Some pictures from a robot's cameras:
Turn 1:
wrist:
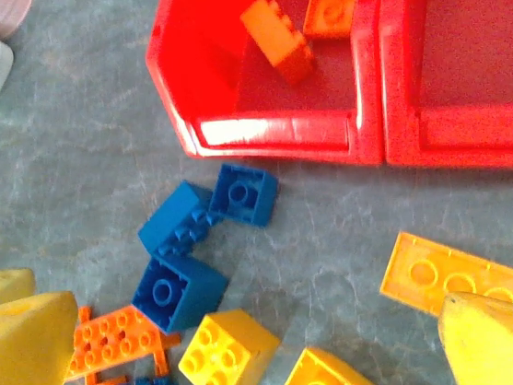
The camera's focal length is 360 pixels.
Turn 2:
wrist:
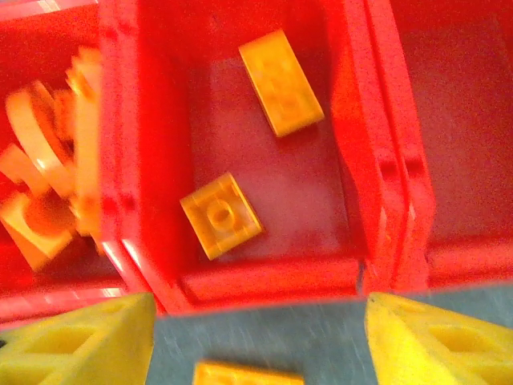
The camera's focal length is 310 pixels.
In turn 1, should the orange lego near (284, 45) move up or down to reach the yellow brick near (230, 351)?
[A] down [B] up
A
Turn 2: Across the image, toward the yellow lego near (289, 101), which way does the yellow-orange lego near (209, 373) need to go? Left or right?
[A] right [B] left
A
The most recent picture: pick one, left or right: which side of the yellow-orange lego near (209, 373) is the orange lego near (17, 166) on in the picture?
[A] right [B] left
B
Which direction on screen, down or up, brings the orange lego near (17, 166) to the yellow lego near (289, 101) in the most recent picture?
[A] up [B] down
A
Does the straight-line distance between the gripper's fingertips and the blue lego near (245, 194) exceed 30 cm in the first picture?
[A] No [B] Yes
A
